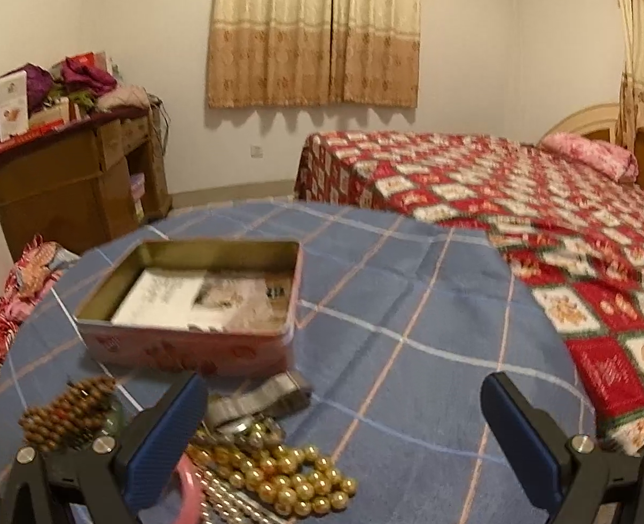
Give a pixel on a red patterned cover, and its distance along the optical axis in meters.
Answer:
[565, 238], 0.439 meters

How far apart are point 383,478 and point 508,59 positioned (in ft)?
10.604

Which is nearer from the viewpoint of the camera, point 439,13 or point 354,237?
point 354,237

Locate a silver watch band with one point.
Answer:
(260,398)

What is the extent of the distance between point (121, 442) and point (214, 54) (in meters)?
2.275

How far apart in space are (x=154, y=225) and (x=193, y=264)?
0.167m

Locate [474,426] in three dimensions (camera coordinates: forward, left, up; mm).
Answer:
(187, -105, -113)

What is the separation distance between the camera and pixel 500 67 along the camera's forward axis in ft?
7.207

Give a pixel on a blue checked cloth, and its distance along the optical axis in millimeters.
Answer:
[405, 323], 294 millimeters

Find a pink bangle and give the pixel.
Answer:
(180, 516)

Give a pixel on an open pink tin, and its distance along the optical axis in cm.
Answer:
(191, 339), 22.0 cm

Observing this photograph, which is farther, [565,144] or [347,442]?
[565,144]

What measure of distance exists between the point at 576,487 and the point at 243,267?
1.174 feet

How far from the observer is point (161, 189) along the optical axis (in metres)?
1.960

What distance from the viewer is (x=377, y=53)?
6.403ft

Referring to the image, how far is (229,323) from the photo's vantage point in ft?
0.960

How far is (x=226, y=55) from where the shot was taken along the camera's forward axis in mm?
1759

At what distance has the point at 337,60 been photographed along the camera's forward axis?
1.931 meters

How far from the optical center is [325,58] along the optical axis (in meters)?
1.910

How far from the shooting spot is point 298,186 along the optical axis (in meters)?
1.581

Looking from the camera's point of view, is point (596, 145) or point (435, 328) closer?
point (435, 328)

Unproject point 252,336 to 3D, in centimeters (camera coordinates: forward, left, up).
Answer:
(21.8, 4.8, -5.1)
